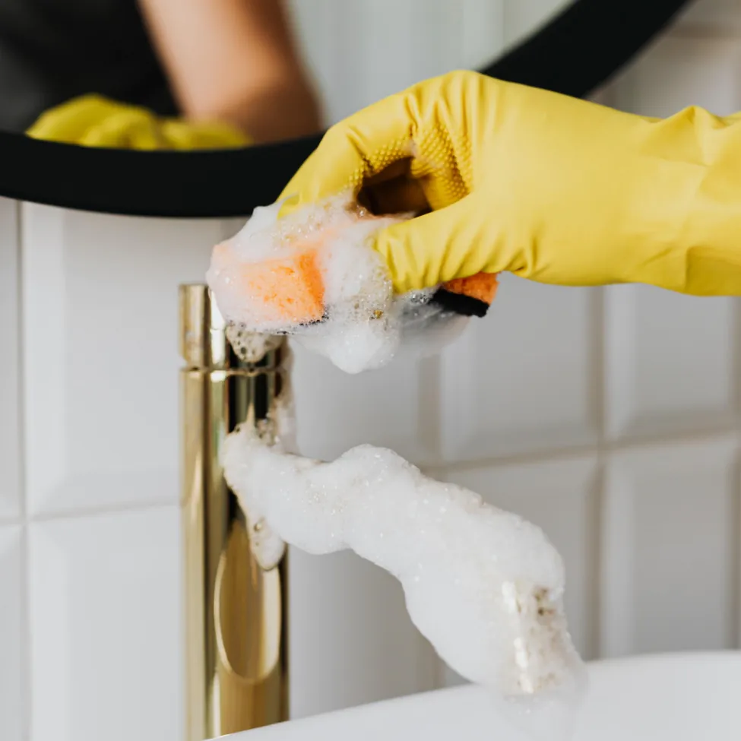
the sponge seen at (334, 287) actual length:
0.095 metres
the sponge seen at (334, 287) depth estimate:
0.484 metres
